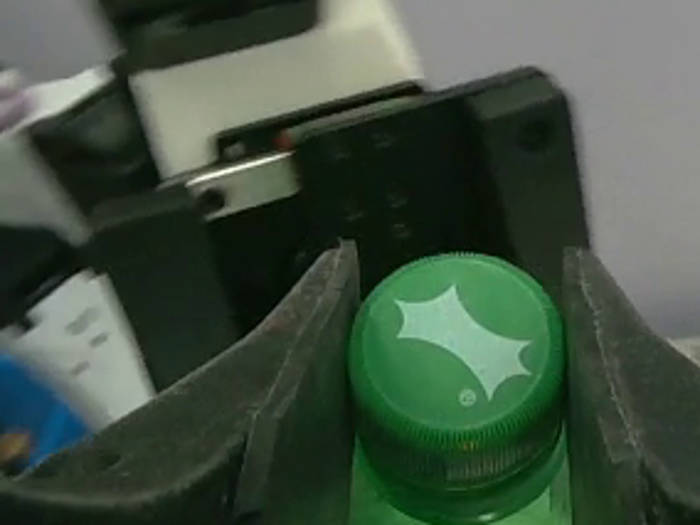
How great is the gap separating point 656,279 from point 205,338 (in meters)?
0.690

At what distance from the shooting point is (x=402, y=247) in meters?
0.216

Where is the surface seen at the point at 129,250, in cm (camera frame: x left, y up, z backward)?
(4.1, 0.3, -19.2)

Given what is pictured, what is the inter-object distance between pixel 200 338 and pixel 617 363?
0.385 feet

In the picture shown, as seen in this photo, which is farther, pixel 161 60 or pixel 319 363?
pixel 161 60

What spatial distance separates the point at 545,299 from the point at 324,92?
0.101 metres

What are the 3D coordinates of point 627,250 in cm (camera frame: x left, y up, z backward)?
(-23.5, 0.9, -80.5)

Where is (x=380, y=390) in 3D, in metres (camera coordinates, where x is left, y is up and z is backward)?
(-0.004, -0.015, -0.122)

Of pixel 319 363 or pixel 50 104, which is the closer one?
pixel 319 363

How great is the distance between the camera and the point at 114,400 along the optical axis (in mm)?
576

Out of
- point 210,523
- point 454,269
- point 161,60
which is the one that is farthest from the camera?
point 161,60

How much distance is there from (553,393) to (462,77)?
612 mm

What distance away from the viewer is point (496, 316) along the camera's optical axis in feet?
0.414

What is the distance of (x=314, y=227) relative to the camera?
0.690 feet

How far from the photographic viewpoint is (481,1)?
2.181 ft

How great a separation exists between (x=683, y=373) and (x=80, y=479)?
54 mm

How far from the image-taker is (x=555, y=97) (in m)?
0.199

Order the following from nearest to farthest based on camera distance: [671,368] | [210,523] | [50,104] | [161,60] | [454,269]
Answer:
[210,523] < [671,368] < [454,269] < [161,60] < [50,104]

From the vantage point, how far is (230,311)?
199 millimetres

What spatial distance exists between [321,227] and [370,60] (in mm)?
39

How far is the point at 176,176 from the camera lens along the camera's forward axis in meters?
0.214

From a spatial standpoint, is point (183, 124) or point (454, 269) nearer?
point (454, 269)

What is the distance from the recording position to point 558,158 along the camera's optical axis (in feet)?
0.661
